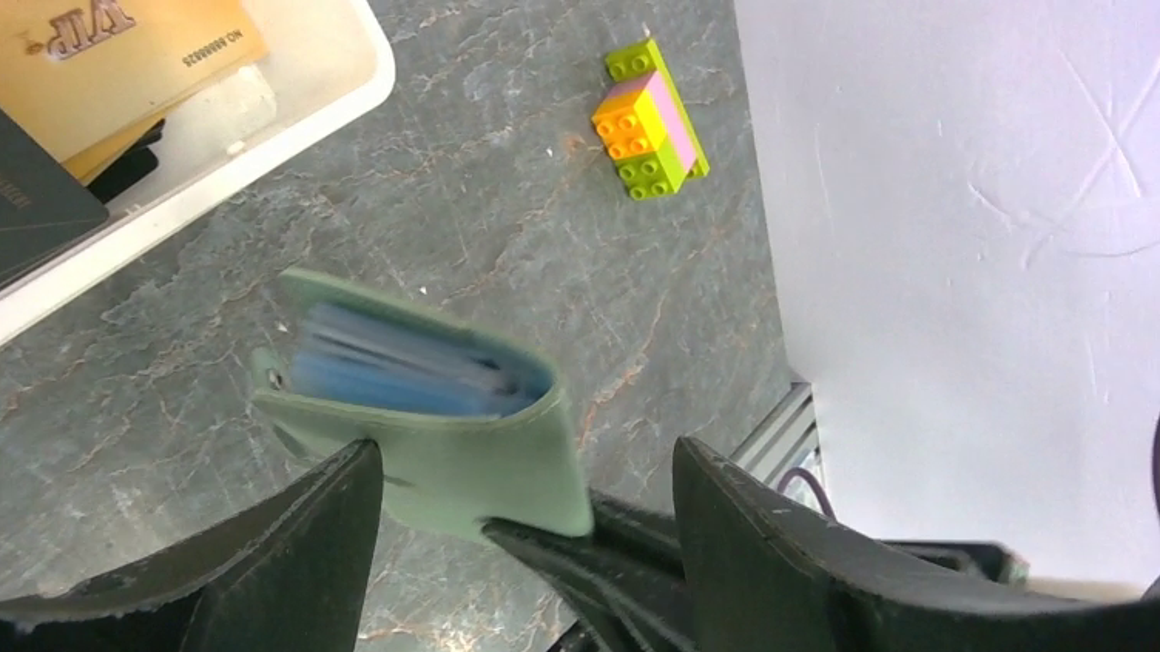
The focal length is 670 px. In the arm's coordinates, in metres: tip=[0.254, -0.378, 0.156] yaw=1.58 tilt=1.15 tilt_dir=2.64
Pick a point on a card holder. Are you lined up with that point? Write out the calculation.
Card holder: at (475, 469)
Going straight down, the gripper lands at: (457, 449)
Gap right in the image: about 0.004 m
Gap up in the image: about -0.005 m
Image right, in the arm's axes = (cos(yaw), sin(yaw)) = (cos(1.58), sin(1.58)) = (-0.009, 1.000)
Image up, in the arm's axes = (-sin(yaw), cos(yaw)) = (-1.000, -0.009)
Move = gap right * image right + gap up * image up = 0.004 * (-0.009, 1.000) + (-0.005) * (-1.000, -0.009) = (0.005, 0.004) m
New position = tip + move = (0.254, -0.378) + (0.005, 0.004) = (0.259, -0.374) m
Length of the move = sqrt(0.005^2 + 0.004^2) = 0.006 m
Lined up (within 0.02 m)? 0.006 < 0.02, so yes
